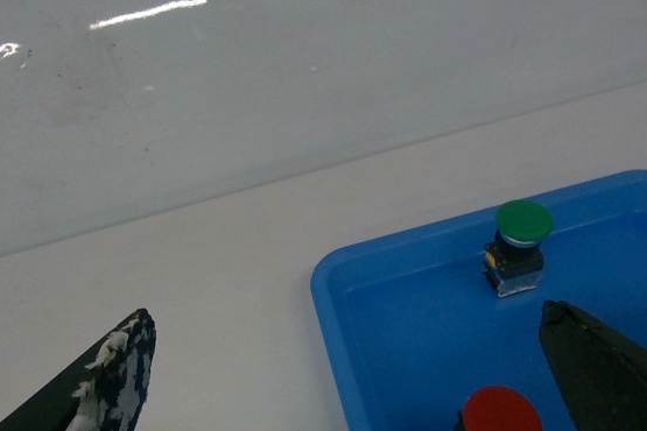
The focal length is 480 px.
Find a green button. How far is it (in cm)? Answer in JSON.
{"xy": [524, 220], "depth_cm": 33.2}
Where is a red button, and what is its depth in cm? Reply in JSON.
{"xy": [500, 418], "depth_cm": 24.2}
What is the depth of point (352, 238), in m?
0.448
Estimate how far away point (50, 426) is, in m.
0.067
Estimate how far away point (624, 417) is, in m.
0.081
